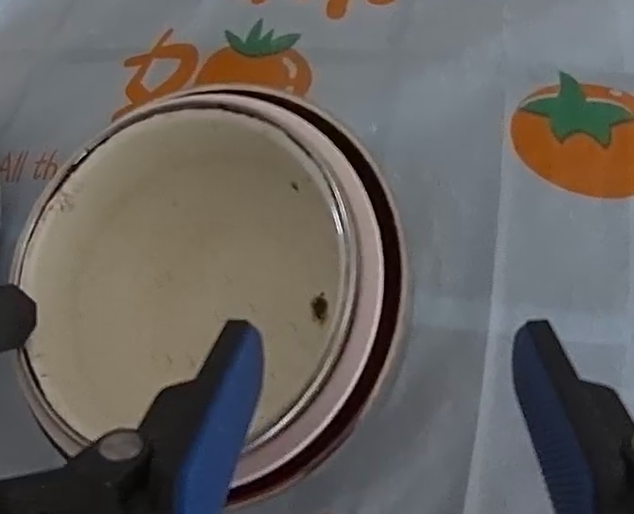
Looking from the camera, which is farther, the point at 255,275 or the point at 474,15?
the point at 474,15

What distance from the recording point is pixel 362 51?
0.803 ft

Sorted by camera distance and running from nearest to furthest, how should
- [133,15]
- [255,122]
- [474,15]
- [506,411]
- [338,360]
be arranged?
[338,360]
[255,122]
[506,411]
[474,15]
[133,15]

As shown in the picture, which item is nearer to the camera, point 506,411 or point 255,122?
point 255,122

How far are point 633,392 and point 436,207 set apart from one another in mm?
100

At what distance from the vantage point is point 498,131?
0.713 ft

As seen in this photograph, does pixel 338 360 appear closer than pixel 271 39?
Yes

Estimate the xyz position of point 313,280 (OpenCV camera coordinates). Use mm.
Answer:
(-1, 7, 163)

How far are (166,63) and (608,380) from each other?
24.3cm

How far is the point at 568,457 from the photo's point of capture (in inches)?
3.12

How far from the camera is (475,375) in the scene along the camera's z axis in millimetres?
191

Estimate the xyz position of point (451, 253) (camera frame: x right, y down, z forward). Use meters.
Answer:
(0.049, -0.001, 0.207)

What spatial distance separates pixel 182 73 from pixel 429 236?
0.478 ft

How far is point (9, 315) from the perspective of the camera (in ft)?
0.477

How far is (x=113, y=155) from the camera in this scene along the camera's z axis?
6.84 inches

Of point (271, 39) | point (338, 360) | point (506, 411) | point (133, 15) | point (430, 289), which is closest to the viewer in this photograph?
point (338, 360)

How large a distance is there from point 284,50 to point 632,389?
205 mm

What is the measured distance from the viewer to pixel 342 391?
13.8cm

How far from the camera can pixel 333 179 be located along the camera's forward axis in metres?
0.155

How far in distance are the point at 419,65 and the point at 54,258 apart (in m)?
0.165

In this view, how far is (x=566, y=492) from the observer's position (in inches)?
3.09

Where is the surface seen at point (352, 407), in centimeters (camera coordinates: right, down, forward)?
(0.8, 3.7, 13.8)

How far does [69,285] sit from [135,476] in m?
0.112
